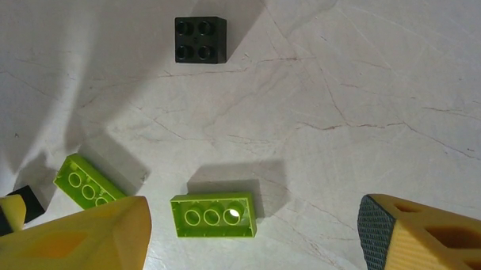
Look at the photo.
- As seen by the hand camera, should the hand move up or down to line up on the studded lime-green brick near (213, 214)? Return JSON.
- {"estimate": "down"}
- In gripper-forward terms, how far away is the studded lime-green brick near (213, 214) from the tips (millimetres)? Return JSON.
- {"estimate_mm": 105}
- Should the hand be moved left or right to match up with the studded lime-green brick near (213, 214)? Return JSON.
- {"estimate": "left"}
